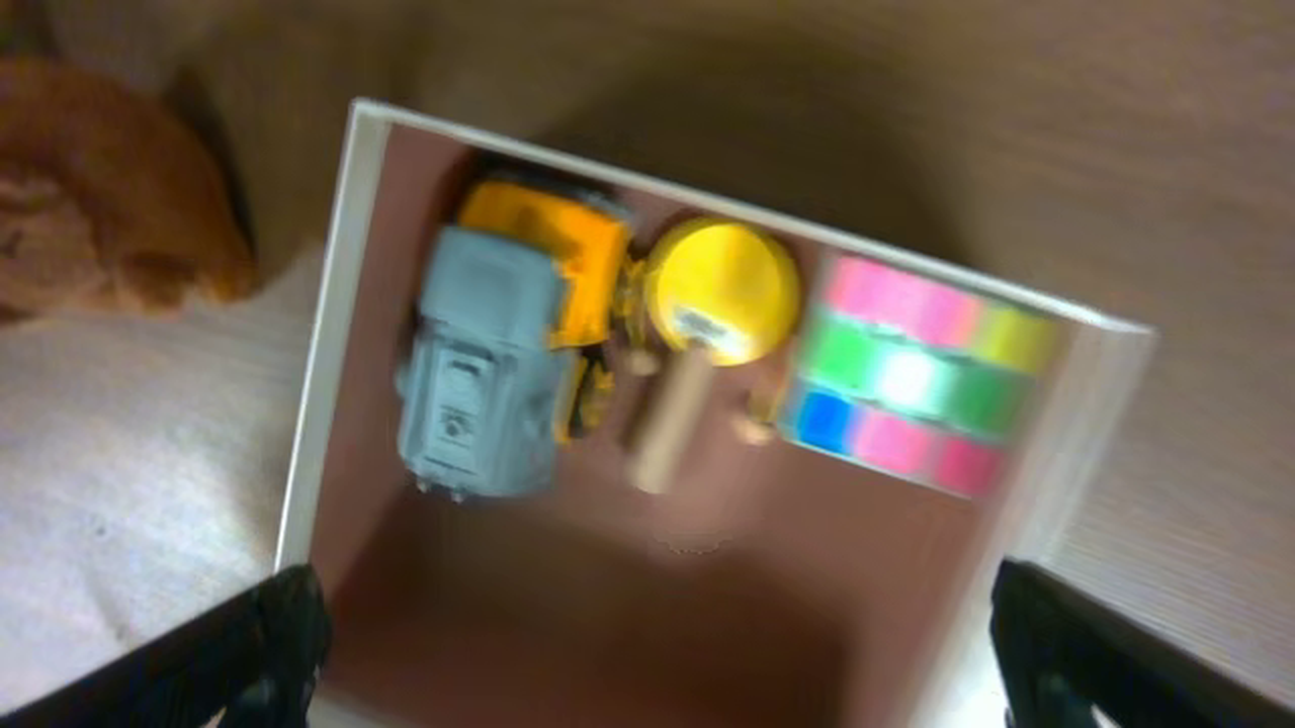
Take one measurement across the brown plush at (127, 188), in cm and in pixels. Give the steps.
Actual size ≈ 8.4 cm
Edges: (127, 89), (127, 310)
Apparent size = 310 - 89 = 221 px
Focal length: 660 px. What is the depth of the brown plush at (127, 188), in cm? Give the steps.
Distance from the camera = focal length · actual size / apparent size = 660 · 8.4 / 221 = 25.1 cm
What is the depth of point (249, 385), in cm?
29.7
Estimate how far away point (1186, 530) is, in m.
0.227
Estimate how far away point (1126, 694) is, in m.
0.068
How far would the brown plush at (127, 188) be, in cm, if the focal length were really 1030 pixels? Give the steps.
Distance from the camera = focal length · actual size / apparent size = 1030 · 8.4 / 221 = 39.1 cm
